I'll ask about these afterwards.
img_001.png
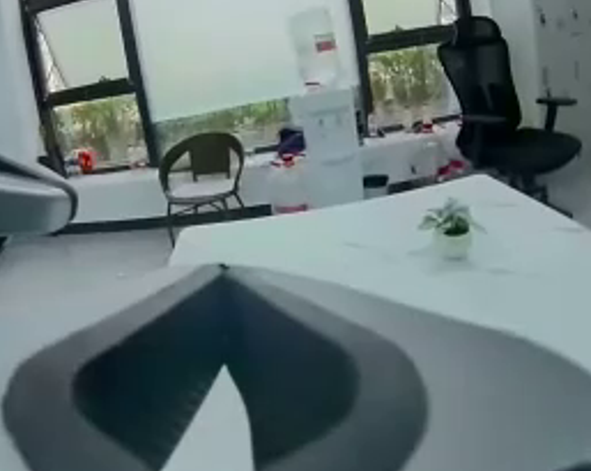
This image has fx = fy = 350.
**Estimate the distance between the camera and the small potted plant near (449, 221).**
0.52 metres

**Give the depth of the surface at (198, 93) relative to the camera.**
2.32 metres

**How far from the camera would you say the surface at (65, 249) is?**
2.26 metres

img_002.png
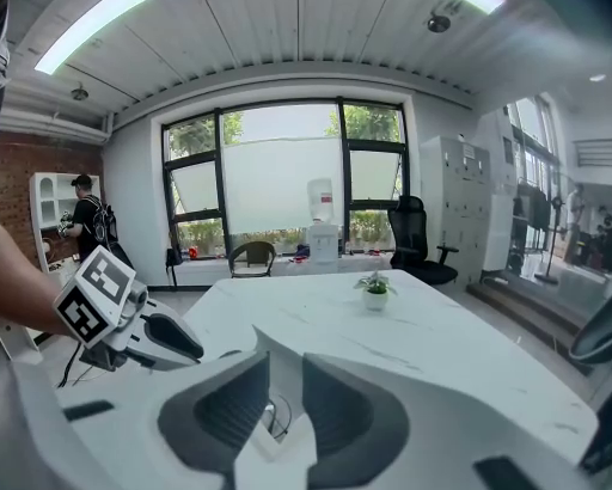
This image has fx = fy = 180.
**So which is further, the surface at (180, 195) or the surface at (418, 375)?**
The surface at (180, 195)

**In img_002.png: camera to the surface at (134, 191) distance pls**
1.90 metres

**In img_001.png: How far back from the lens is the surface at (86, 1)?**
1.88 metres

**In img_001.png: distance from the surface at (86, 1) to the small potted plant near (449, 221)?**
2.82 metres

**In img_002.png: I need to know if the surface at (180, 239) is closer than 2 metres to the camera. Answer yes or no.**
No

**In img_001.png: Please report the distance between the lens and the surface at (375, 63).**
2.40 metres

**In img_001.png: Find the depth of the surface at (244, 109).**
2.44 metres

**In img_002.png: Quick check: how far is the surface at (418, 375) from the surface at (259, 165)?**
2.58 metres

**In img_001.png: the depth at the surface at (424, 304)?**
0.48 metres

